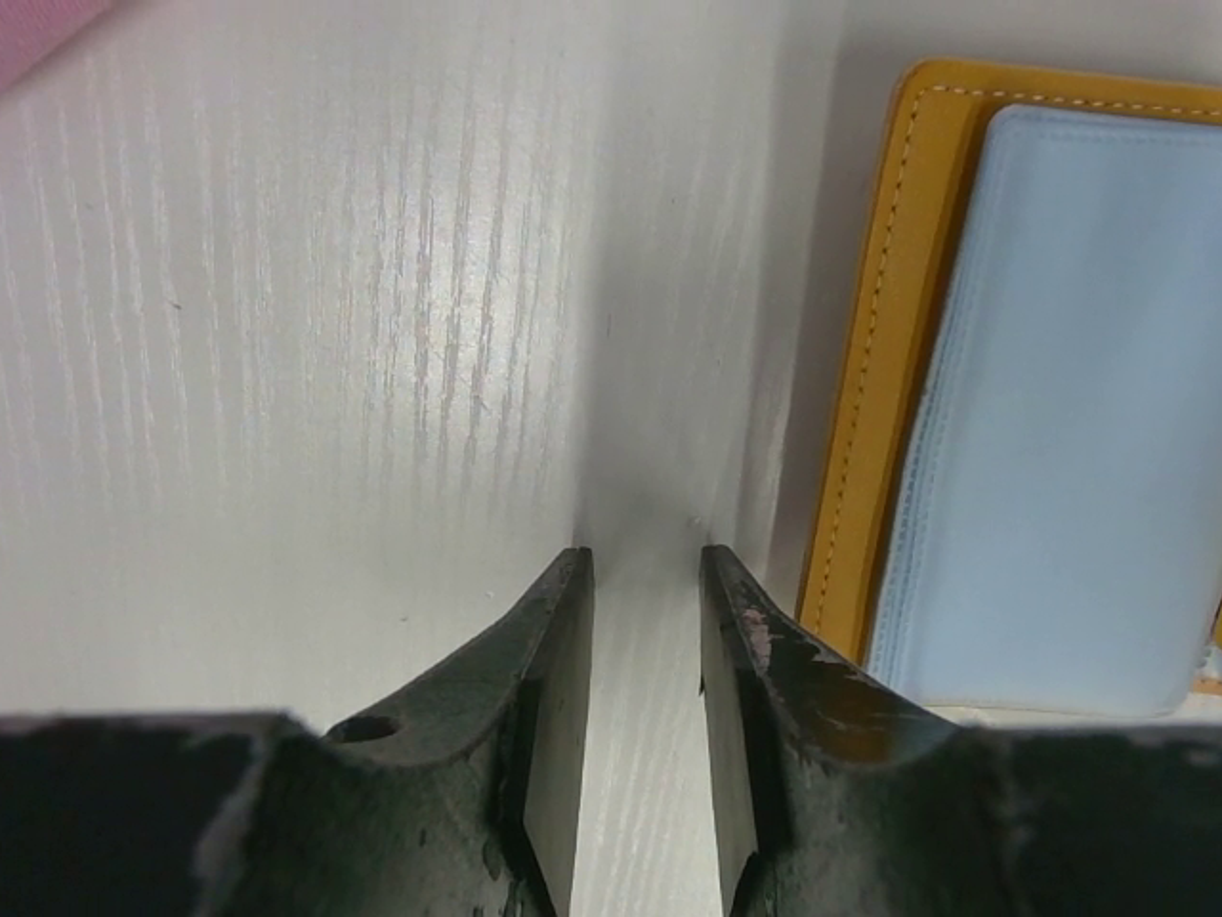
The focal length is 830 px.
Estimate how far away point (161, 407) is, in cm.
14.2
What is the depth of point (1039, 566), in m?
0.139
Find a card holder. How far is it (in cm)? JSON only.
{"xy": [1152, 228], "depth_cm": 12.0}
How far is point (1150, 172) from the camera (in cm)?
11.7
